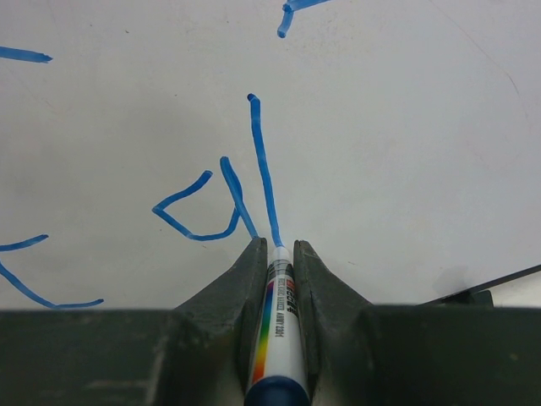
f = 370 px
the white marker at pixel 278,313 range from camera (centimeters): 9.5
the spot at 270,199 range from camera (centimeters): 16.2
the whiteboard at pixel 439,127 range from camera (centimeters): 15.7
